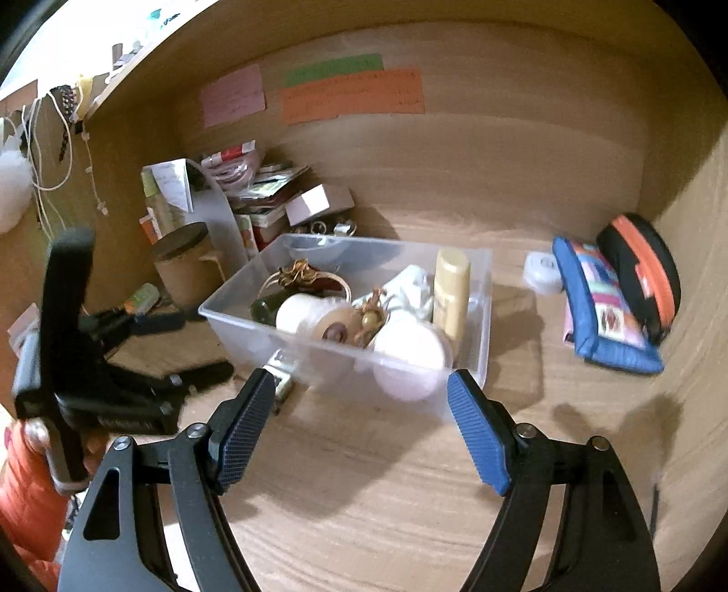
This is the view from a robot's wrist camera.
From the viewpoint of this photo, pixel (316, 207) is 0.355 m away.
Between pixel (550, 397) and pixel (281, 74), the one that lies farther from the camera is pixel (281, 74).
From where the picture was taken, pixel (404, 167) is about 0.352 m away.
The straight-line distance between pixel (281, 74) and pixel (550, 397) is 0.532 m.
